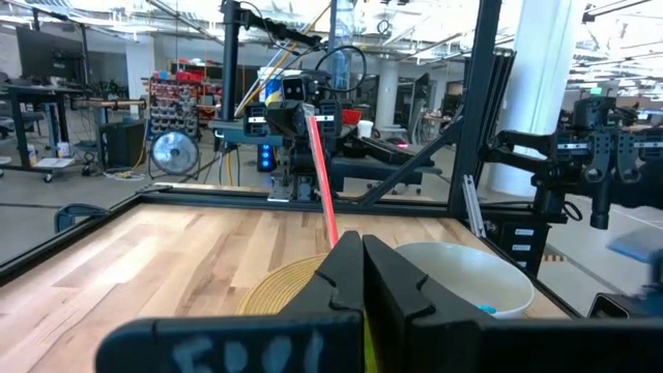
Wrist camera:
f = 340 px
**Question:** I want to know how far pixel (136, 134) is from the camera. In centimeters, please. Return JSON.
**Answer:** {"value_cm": 442.6}

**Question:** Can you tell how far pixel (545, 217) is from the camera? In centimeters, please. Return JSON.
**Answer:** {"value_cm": 86.6}

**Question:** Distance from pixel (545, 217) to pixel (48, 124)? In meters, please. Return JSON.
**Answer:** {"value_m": 5.220}

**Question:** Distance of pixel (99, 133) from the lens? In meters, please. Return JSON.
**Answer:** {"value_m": 4.117}

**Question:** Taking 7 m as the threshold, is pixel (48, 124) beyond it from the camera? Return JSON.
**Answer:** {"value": false}

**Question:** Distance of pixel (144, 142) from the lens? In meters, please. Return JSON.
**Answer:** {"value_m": 4.569}

